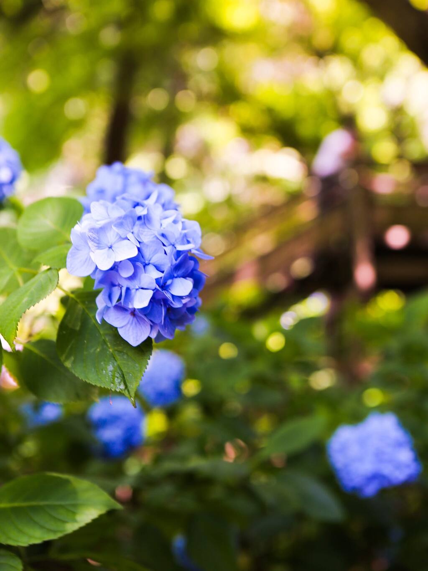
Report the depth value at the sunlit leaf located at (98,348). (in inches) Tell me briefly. Close to 30.6 inches.
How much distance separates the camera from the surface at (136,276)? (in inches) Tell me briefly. 29.9 inches or so.
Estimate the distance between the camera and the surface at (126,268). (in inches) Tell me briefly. Roughly 29.7 inches.
